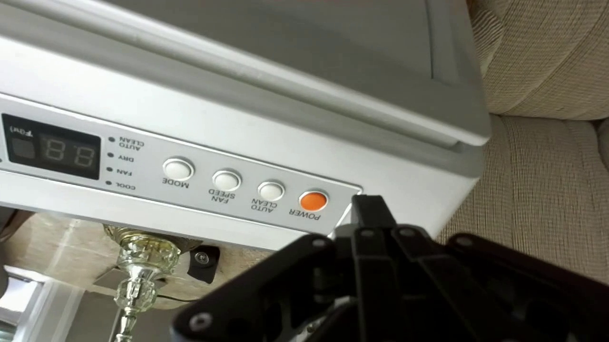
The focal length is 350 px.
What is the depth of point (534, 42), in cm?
55.6
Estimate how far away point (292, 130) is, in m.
0.176
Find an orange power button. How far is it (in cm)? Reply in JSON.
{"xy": [313, 202], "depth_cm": 20.9}
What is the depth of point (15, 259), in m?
0.844
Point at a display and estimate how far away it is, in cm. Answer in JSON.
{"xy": [53, 147], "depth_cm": 16.8}
